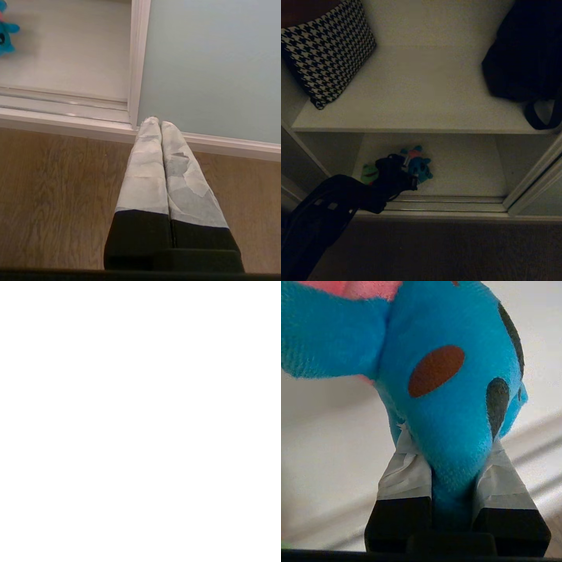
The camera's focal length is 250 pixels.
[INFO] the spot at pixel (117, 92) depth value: 781 mm
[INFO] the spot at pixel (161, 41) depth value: 446 mm
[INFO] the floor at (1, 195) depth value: 689 mm
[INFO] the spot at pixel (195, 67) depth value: 497 mm
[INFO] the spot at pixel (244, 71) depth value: 499 mm
